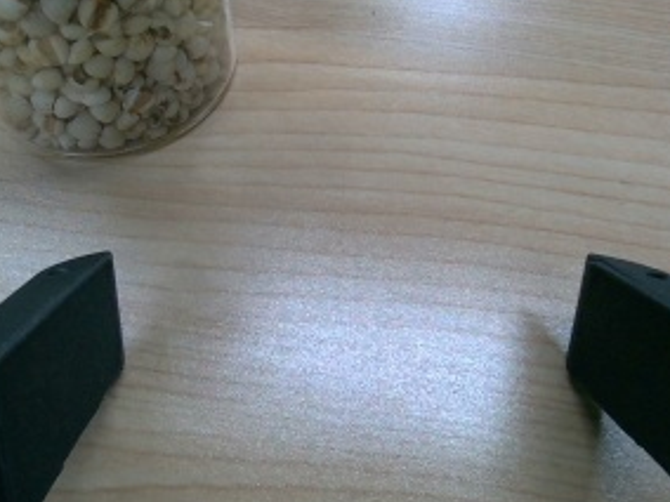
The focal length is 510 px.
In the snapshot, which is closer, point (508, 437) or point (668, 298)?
point (668, 298)

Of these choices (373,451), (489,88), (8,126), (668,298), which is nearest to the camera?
(668,298)

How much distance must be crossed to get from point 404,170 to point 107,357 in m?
0.077

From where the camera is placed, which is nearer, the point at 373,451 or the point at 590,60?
the point at 373,451

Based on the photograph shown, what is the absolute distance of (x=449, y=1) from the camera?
15.2 centimetres

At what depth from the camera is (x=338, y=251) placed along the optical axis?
0.367ft

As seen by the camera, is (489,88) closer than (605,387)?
No

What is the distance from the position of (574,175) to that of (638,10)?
0.222 ft

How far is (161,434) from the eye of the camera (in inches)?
3.61

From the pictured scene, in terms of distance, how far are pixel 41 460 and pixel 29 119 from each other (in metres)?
0.078

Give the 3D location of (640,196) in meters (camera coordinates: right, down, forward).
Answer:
(0.070, -0.013, 0.123)

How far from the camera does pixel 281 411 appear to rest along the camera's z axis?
0.095 m

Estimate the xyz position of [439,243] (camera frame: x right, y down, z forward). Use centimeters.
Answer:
(2.3, -0.2, 11.4)

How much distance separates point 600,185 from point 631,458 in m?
0.061

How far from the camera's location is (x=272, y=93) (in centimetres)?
13.2

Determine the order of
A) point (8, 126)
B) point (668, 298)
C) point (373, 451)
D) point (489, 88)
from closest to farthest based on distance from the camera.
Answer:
point (668, 298)
point (373, 451)
point (8, 126)
point (489, 88)

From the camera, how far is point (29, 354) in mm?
61

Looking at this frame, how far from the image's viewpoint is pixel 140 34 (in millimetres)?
96

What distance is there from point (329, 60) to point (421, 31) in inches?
1.12

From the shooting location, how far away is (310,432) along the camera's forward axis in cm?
9.4

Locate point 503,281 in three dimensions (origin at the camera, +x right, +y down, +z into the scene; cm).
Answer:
(3.5, 0.6, 11.1)

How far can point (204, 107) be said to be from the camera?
12.3 centimetres

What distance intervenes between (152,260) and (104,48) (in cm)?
4.3
